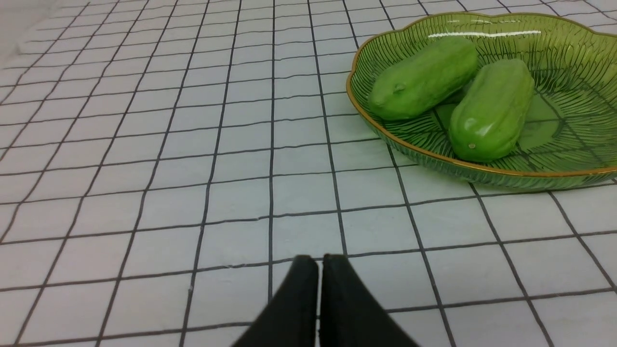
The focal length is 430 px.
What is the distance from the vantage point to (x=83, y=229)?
1.012ft

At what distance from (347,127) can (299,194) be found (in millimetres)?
90

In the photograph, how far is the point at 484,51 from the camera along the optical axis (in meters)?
0.42

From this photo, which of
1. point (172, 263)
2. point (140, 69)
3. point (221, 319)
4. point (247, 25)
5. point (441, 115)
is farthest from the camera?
point (247, 25)

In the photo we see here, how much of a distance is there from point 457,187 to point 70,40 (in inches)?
20.33

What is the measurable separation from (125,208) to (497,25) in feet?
1.21

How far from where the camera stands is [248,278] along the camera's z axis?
26.7cm

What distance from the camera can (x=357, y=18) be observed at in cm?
54.7

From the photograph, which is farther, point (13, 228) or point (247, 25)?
point (247, 25)

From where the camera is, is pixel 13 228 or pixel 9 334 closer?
pixel 9 334

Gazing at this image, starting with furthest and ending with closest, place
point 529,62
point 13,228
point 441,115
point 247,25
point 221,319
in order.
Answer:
point 247,25 > point 529,62 > point 441,115 > point 13,228 > point 221,319

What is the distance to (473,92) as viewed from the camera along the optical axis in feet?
1.06

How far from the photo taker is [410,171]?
0.33 metres

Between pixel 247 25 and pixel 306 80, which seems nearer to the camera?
pixel 306 80

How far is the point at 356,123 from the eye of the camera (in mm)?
380

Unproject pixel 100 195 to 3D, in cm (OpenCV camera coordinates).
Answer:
(-16.0, 1.3, 33.3)

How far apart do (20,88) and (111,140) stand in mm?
173

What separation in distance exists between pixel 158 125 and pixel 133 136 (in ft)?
0.08

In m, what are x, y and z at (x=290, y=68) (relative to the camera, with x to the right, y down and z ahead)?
(-0.021, -0.118, 0.463)

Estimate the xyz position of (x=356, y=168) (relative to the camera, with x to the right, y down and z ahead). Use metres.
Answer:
(0.036, -0.008, 0.335)

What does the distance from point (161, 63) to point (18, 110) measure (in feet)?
0.49

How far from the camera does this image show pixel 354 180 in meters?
0.33

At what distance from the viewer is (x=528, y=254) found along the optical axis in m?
0.27
